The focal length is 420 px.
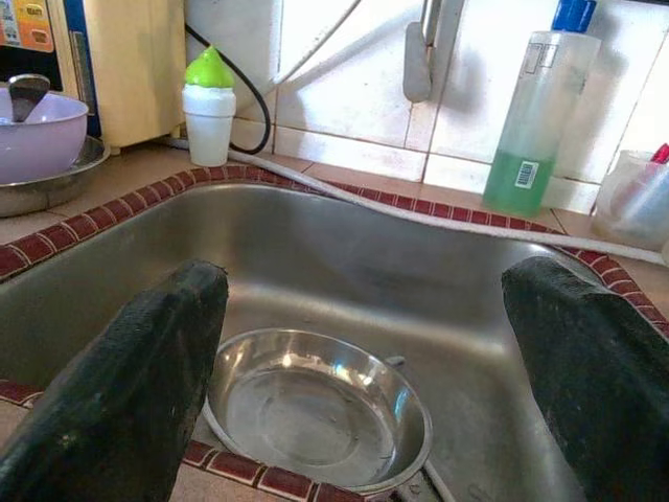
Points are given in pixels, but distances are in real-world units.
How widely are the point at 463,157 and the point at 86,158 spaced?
38.9 centimetres

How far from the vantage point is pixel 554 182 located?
48.1 cm

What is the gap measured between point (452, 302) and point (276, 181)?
23.3 centimetres

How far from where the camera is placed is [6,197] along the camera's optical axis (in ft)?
0.94

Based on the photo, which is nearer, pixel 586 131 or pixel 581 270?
pixel 581 270

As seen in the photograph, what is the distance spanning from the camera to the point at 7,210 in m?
0.29

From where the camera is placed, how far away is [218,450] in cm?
16.0

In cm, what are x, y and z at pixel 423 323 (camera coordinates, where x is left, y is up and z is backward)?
(-9.9, -8.8, -46.6)

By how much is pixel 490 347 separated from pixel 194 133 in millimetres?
386

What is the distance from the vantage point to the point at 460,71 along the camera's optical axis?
1.497ft

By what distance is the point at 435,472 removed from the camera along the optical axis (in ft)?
1.05

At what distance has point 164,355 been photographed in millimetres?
64

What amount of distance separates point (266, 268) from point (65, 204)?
212mm

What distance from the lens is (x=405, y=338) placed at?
1.515ft

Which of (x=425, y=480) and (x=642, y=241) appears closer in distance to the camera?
(x=425, y=480)

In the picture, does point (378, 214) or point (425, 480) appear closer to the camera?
point (425, 480)

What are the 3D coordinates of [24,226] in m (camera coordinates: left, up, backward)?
(0.217, 0.013, -0.292)

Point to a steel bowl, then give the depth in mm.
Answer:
(315, 419), 314 mm
